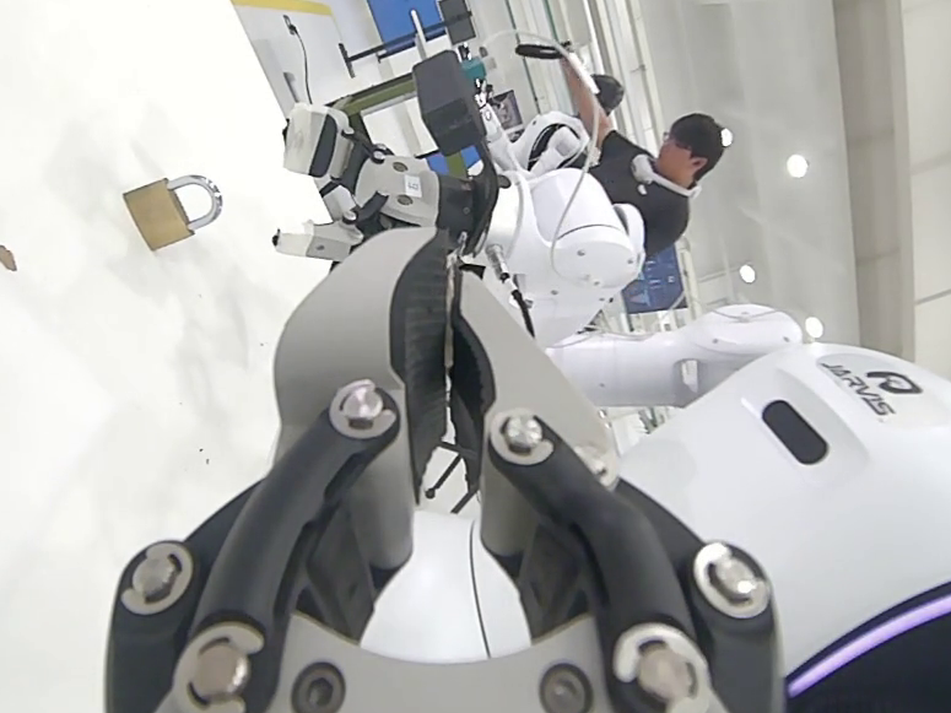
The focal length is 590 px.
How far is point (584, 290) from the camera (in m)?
0.472
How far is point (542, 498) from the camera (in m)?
0.080
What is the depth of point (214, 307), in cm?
48.1
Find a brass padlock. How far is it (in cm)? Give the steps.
Position in the image: (154, 205)
Endpoints: (165, 178), (188, 236)
Apparent size = sqrt((188 - 165)^2 + (236 - 178)^2) = 62 px
Real size ≈ 4.3 cm
Distance = focal length * real size / apparent size = 590 * 4.3 / 62 = 40.9 cm
